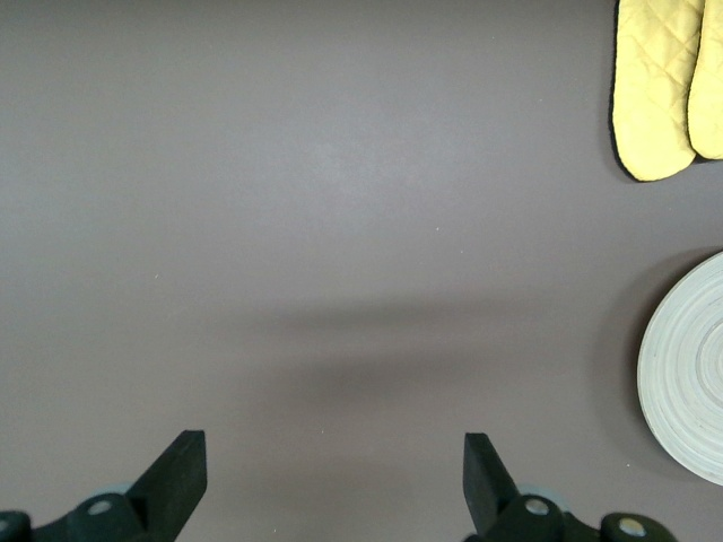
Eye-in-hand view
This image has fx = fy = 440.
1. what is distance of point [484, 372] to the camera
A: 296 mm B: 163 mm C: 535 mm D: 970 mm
C
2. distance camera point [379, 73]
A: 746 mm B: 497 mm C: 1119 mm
B
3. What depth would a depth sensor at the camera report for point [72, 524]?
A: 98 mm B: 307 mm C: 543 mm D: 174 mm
A
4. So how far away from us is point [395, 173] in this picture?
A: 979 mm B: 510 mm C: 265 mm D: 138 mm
B
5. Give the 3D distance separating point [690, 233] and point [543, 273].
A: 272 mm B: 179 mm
B
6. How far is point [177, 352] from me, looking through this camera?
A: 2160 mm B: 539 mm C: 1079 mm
B
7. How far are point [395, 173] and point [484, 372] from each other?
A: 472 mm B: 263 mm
B
